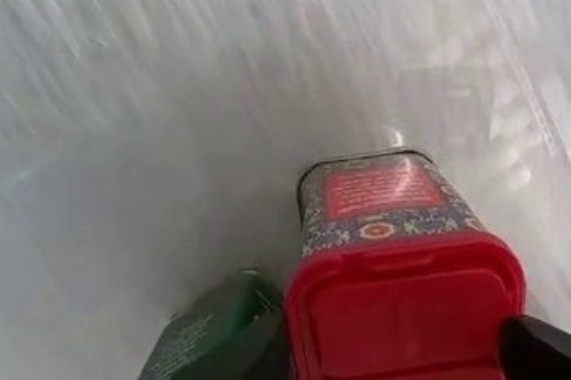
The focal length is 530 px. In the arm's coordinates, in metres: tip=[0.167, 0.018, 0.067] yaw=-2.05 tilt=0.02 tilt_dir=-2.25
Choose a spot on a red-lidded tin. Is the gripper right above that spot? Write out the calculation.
Red-lidded tin: pixel (402, 356)
Going straight down, the gripper lands at: (404, 335)
Offset right in the image ≈ -0.002 m
Offset up in the image ≈ -0.001 m
Image right, in the arm's axes = (cos(yaw), sin(yaw)) = (cos(-2.05), sin(-2.05)) = (-0.461, -0.887)
Image up, in the arm's axes = (-sin(yaw), cos(yaw)) = (0.887, -0.461)
Move = offset right × image right + offset up × image up = -0.002 × (-0.461, -0.887) + (-0.001) × (0.887, -0.461) = (0.000, 0.002) m
Target = tip + move = (0.167, 0.018) + (0.000, 0.002) = (0.167, 0.020) m
Length of the move = √(0.000² + 0.002²) = 0.002 m
Lined up (within 0.02 m)? 0.002 < 0.02, so yes
